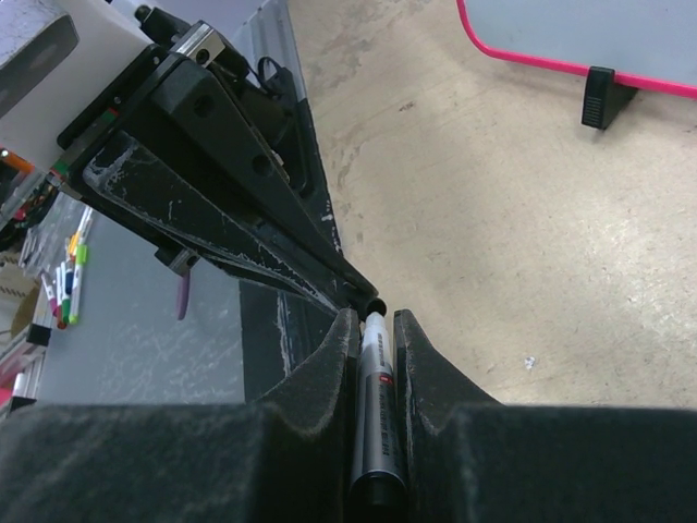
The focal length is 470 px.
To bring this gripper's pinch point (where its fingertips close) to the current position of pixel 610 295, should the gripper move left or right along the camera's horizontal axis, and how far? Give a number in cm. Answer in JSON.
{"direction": "right", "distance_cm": 11.9}

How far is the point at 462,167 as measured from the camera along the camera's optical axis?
31.7 centimetres

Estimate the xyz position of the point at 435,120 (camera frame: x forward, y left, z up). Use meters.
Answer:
(0.353, -0.066, 0.106)

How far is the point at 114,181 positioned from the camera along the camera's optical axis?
16.3cm

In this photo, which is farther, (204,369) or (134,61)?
(204,369)

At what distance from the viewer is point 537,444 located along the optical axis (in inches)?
1.43

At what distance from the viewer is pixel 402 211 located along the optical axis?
1.107 feet

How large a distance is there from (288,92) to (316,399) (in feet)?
1.516

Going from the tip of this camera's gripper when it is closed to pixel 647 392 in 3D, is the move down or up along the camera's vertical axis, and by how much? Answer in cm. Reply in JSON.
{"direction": "down", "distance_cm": 2.9}

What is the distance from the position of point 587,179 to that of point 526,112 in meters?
0.070

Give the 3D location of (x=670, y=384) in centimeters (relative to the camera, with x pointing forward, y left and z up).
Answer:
(19.1, -13.8, -5.3)

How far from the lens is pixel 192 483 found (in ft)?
0.121

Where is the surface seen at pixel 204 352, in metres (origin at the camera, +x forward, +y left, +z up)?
(0.423, 0.126, -0.080)

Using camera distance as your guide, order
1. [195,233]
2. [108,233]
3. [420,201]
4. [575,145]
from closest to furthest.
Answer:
[195,233], [575,145], [420,201], [108,233]

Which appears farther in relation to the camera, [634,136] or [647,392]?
[634,136]

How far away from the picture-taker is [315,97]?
0.484 m

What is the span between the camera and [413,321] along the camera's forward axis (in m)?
0.136

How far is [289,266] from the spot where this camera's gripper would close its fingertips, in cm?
7.0

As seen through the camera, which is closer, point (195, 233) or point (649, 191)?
point (195, 233)

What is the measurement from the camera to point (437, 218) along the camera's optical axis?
31.4 centimetres

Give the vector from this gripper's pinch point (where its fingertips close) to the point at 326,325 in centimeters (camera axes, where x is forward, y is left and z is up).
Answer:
(19.0, 2.4, -1.7)

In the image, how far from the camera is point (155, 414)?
0.037 m

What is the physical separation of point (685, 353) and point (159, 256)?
249 mm

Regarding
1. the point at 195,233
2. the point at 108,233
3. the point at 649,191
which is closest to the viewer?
the point at 195,233

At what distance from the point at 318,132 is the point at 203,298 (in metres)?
0.192

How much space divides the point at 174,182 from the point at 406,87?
0.884 feet

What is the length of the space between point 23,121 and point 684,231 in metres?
0.267
